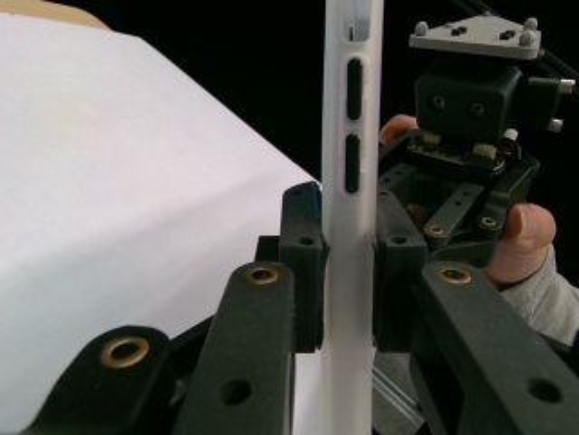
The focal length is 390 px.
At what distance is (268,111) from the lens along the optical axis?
1112 millimetres

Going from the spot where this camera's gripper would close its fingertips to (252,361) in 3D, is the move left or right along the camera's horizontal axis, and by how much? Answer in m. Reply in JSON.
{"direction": "left", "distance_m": 0.021}

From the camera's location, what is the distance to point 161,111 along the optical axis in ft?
1.508

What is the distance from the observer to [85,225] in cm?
27.6

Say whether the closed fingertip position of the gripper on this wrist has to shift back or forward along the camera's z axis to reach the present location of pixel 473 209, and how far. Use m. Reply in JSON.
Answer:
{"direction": "forward", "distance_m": 0.059}

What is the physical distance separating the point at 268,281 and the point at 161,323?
20.2 cm

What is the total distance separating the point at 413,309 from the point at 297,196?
0.146 ft

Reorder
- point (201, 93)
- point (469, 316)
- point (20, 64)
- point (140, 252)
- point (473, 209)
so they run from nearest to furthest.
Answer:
point (469, 316), point (473, 209), point (140, 252), point (20, 64), point (201, 93)

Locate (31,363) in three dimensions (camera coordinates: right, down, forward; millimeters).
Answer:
(-125, 71, 195)

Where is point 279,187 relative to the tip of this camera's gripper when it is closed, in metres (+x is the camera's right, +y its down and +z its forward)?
(-0.027, -0.044, 0.374)

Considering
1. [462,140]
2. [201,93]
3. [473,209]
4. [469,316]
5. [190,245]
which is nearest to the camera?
[469,316]

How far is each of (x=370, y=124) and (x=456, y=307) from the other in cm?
4.1

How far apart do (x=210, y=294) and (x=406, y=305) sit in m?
0.230

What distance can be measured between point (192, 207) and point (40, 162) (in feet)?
0.389

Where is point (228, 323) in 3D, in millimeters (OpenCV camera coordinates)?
(-9, 17, 63)

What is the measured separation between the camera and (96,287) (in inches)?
9.67

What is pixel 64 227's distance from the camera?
0.264 meters

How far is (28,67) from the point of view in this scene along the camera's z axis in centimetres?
37.3

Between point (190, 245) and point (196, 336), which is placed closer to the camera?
point (196, 336)

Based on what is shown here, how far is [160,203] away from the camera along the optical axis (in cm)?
33.8

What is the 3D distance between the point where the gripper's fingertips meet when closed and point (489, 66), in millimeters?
133

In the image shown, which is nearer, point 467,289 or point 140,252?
point 467,289

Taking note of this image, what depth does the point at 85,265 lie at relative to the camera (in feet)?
0.829

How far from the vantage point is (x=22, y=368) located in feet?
0.629

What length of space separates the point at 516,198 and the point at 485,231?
4.4 centimetres

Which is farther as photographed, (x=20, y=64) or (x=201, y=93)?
(x=201, y=93)

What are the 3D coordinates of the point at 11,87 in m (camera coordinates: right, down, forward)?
(-0.232, -0.109, 0.340)
